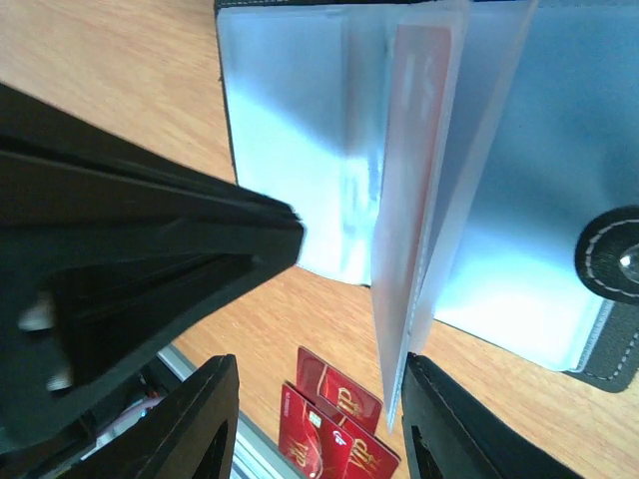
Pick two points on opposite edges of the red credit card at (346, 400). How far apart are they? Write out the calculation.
Real size ≈ 5.2 cm
Edges: (298, 367), (376, 422)
Apparent size = √((376 - 298)² + (422 - 367)²) = 95 px
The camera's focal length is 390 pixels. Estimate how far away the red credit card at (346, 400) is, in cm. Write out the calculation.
Depth = focal length × real size / apparent size = 390 × 5.2 / 95 = 21.3 cm
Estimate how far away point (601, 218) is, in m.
0.08
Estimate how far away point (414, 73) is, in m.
0.10
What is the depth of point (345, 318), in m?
0.18
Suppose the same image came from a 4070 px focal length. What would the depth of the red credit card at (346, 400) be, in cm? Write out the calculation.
Depth = focal length × real size / apparent size = 4070 × 5.2 / 95 = 222.8 cm
